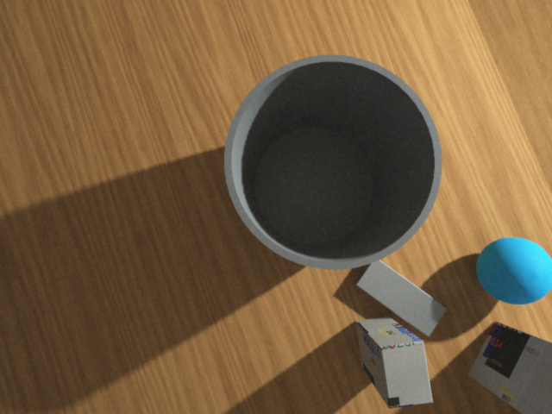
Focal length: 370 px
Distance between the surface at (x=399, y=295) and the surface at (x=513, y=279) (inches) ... 4 in
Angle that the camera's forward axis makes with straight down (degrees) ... 4°
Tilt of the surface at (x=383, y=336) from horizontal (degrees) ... 90°
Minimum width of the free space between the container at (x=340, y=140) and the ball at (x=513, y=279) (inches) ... 4 in
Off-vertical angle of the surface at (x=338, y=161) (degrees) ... 90°
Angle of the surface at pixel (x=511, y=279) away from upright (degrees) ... 53°
